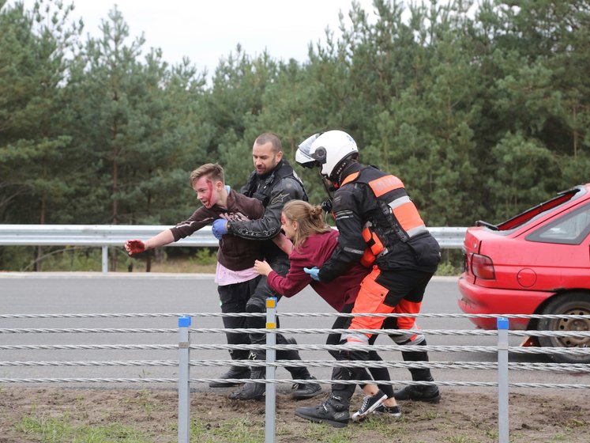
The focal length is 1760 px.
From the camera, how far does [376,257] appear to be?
38.2ft

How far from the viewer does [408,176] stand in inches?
2280

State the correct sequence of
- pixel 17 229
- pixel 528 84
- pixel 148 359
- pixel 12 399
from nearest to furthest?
pixel 12 399 < pixel 148 359 < pixel 17 229 < pixel 528 84

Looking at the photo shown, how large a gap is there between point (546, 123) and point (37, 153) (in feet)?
60.8

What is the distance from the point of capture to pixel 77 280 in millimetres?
28161

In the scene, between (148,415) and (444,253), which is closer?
(148,415)

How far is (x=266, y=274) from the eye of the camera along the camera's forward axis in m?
11.8

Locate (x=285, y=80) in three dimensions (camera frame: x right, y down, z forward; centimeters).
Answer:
(-38, -561, 6987)

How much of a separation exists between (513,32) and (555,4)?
5842 millimetres

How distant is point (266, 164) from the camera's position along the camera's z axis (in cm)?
1295

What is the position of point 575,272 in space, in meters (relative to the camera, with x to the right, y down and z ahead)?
(2.42, 0.44, 15.19)

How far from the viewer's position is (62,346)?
403 inches

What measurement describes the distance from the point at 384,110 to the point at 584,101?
7658mm

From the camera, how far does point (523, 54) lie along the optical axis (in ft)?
195

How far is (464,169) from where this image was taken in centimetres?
5836

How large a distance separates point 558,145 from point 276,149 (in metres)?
48.4

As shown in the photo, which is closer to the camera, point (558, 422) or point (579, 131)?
point (558, 422)

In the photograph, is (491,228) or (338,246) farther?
(491,228)

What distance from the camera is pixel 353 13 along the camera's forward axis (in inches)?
2394

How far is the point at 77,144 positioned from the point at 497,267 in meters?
56.7

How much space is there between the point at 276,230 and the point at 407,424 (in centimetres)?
180

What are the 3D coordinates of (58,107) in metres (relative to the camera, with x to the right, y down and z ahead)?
(-9.22, -4.44, 68.30)

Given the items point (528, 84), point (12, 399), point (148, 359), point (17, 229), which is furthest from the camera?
point (528, 84)
